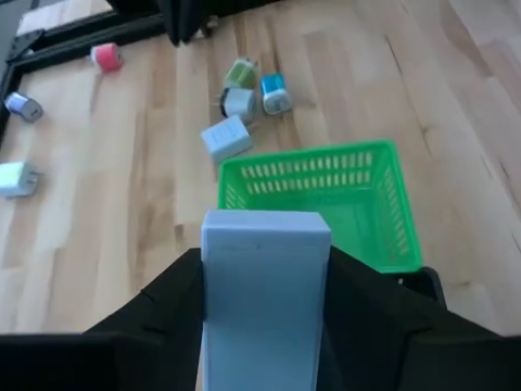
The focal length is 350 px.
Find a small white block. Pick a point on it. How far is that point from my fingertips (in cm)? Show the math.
Where the fingertips would meet: at (265, 260), depth ≈ 11.0 cm
Small white block: at (14, 175), depth ≈ 43.2 cm
Ahead = object depth − fingertip depth = 43.2 − 11.0 = 32.2 cm
Right of the fingertips ≈ -28.1 cm
Down from the fingertips ≈ -4.8 cm
Total distance = √(ahead² + right² + down²) = √(32.2² + (-28.1)² + (-4.8)²) = 43.0 cm
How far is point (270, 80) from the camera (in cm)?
39.6
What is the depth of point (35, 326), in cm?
36.0
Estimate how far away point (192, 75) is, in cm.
47.6
